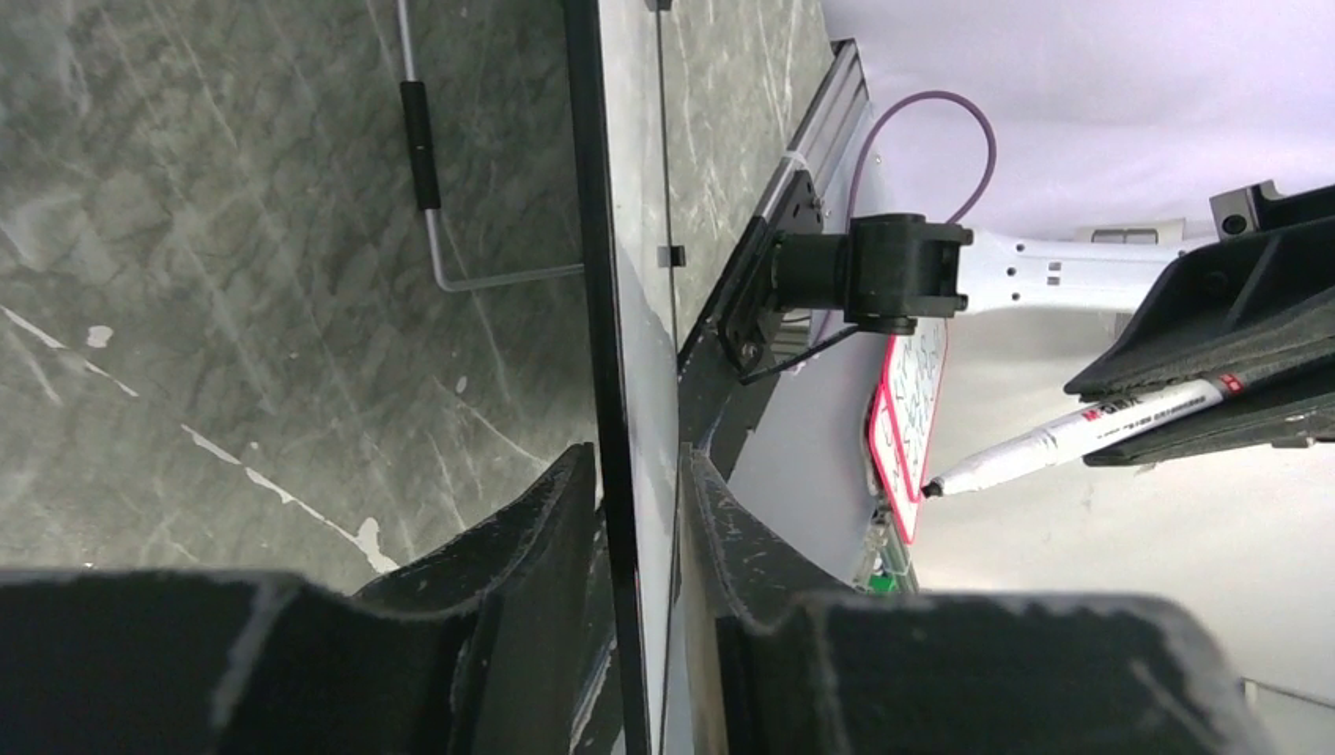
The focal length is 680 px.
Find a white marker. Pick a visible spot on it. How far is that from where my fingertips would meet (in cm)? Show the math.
Where the fingertips would meet: pixel (637, 461), depth ≈ 14.9 cm
White marker: pixel (1115, 420), depth ≈ 15.8 cm
Forward = object depth − fingertip depth = 15.8 − 14.9 = 0.9 cm
Right of the fingertips ≈ 11.1 cm
Down from the fingertips ≈ -0.8 cm
Distance = √(forward² + right² + down²) = √(0.9² + 11.1² + (-0.8)²) = 11.2 cm
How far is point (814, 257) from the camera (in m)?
0.542
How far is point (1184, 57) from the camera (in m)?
0.577
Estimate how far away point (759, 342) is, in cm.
56.2
